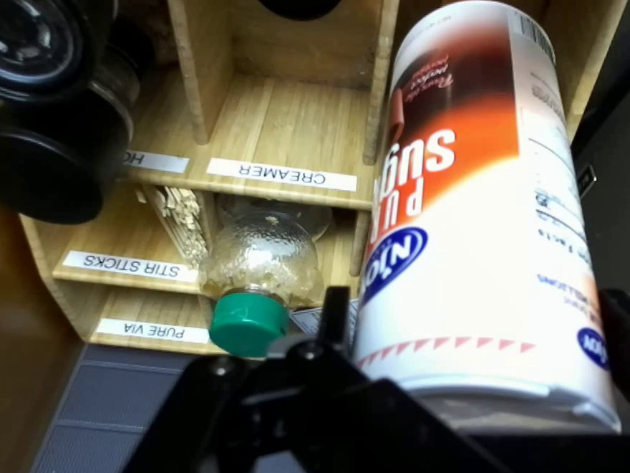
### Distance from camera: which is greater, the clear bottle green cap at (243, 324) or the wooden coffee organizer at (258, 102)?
The wooden coffee organizer.

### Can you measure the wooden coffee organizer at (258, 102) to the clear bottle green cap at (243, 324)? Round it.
Around 15 cm.

